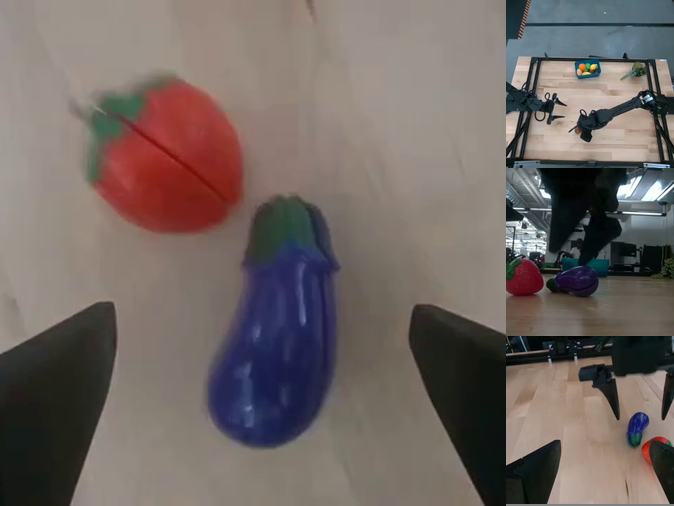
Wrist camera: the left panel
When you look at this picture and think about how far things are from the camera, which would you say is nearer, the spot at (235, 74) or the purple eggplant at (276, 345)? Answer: Should be the purple eggplant at (276, 345).
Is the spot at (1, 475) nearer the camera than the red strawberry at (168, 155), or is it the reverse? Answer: The spot at (1, 475) is the nearer one.
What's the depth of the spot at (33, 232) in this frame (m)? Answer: 0.161 metres, roughly.
